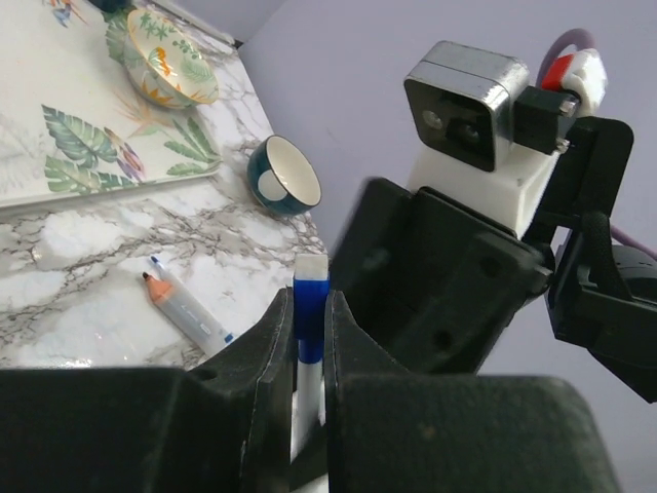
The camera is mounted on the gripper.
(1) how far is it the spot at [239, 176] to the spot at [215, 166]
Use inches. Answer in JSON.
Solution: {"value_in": 2.3}
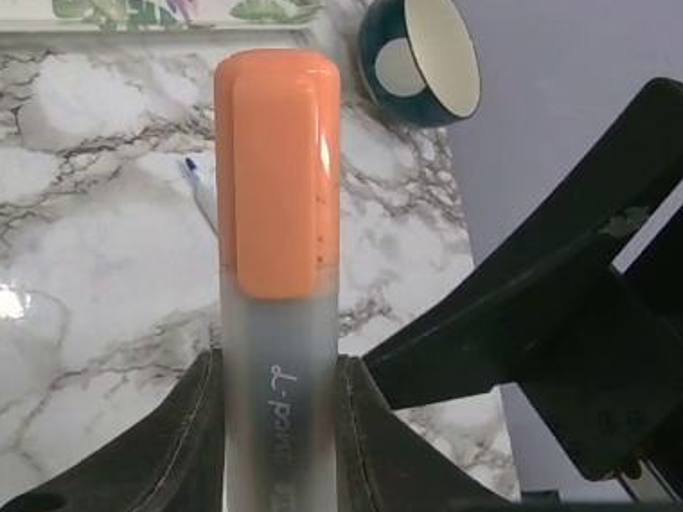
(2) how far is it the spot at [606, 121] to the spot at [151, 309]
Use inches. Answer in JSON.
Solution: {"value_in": 17.7}
